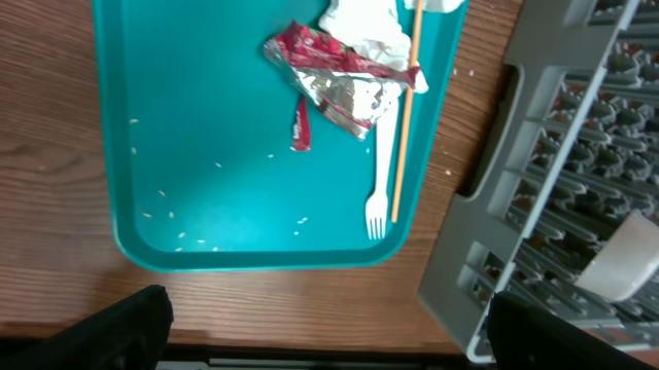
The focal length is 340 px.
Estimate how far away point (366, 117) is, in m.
0.31
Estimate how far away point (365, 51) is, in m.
0.30
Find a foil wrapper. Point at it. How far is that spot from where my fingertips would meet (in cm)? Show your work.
Where the fingertips would meet: at (327, 304), depth ≈ 9.5 cm
Foil wrapper: at (353, 87), depth ≈ 29.4 cm
Ahead = object depth − fingertip depth = 29.4 − 9.5 = 19.9 cm
Right of the fingertips ≈ 2.1 cm
Down from the fingertips ≈ -12.0 cm
Total distance = √(ahead² + right² + down²) = √(19.9² + 2.1² + (-12.0)²) = 23.3 cm
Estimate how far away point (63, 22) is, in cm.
24.8
